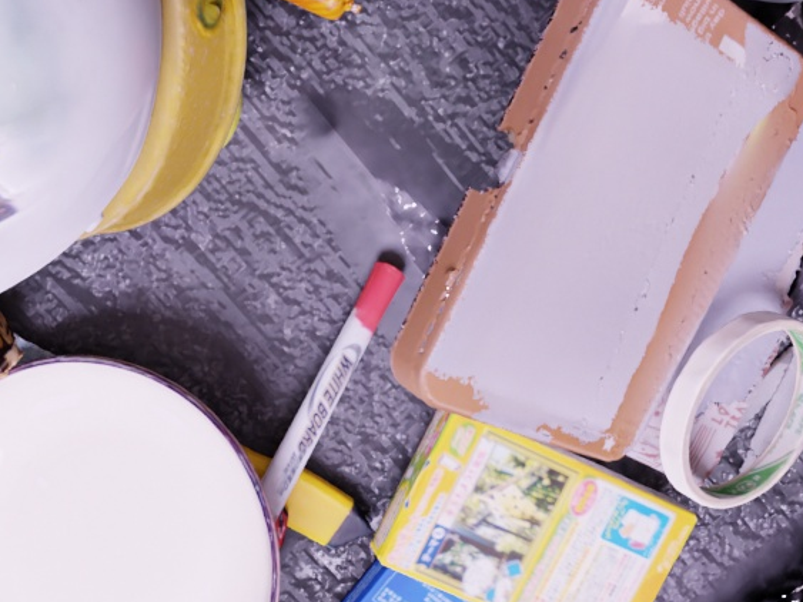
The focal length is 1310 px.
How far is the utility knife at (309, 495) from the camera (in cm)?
65.5
